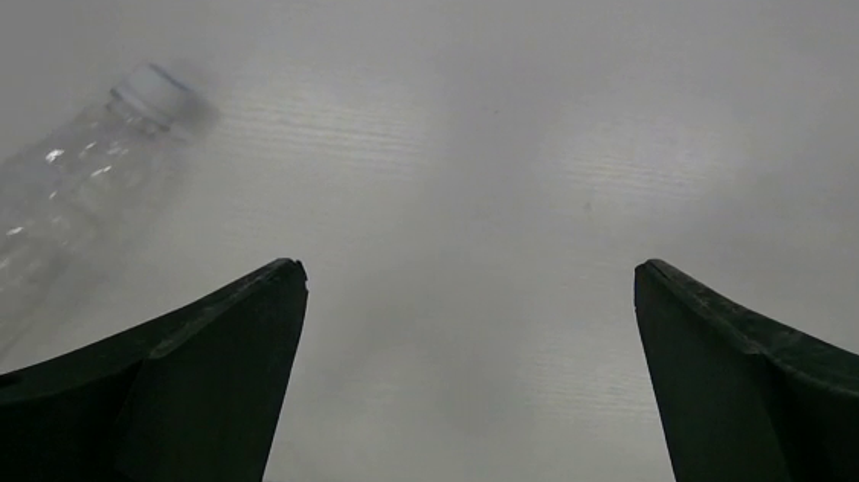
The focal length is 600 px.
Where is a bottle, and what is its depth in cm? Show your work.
Location: (80, 188)
Endpoints: (32, 146), (121, 246)
Size in pixels = √((121 − 32)² + (246 − 146)²) = 134 px
Physical size ≈ 7.3 cm
Depth = focal length × physical size / size in pixels = 600 × 7.3 / 134 = 32.7 cm
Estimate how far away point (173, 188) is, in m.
0.34
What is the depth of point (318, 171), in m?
0.35
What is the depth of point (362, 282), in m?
0.36
